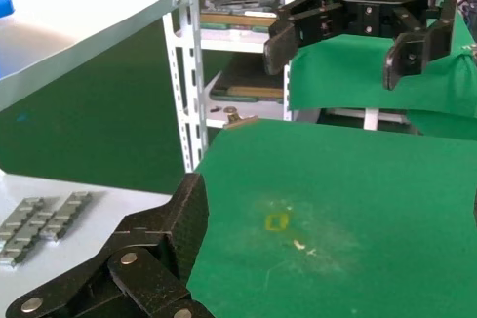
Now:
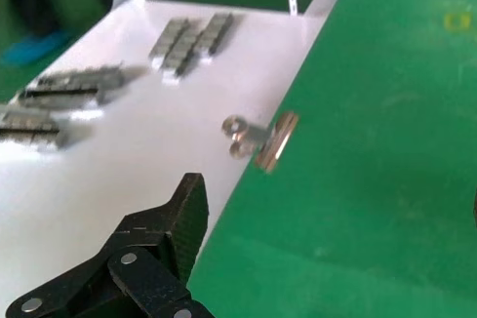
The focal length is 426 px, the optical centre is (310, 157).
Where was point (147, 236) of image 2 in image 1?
on the gripper
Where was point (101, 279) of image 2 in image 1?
on the gripper
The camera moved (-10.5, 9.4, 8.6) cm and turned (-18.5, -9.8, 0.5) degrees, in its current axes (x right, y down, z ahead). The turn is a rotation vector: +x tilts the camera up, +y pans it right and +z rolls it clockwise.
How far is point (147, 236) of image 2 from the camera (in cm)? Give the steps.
Same point in image 1: it moves with the camera, so can't triangulate
Estimated depth ≈ 11.9 cm
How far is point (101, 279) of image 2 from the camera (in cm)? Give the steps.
Same point in image 1: it moves with the camera, so can't triangulate
Estimated depth ≈ 10.6 cm
